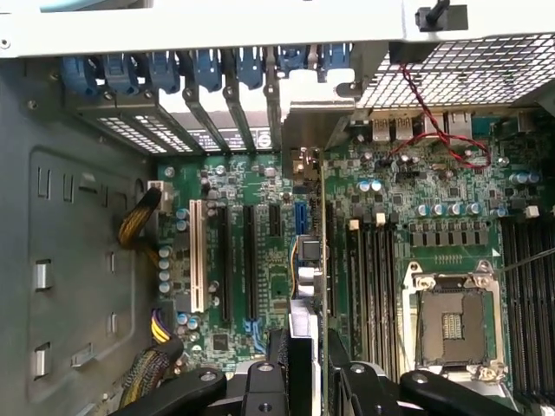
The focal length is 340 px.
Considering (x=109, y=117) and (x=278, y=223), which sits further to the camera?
(x=278, y=223)

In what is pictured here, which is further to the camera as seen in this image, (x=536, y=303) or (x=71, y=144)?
(x=536, y=303)

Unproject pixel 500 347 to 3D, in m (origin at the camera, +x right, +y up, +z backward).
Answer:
(0.175, -0.106, -0.264)

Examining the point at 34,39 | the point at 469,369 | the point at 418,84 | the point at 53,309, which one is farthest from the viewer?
the point at 469,369

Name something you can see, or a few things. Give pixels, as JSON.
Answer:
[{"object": "gpu", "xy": [310, 261]}]

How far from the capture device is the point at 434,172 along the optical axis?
0.274 meters

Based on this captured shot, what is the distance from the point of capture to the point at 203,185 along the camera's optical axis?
274mm

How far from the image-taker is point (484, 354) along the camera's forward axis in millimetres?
262

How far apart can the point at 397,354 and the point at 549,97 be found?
0.207 meters

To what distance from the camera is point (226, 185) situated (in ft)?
0.912

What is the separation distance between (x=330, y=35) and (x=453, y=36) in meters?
0.047

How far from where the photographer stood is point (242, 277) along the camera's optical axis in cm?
27.2

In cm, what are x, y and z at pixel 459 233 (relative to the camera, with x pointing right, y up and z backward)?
(14.2, -1.7, -26.4)

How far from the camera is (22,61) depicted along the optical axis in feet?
0.477

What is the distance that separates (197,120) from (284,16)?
91 mm

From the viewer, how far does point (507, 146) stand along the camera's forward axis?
0.274 meters

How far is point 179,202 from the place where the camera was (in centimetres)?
27.8

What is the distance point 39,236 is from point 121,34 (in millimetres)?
96
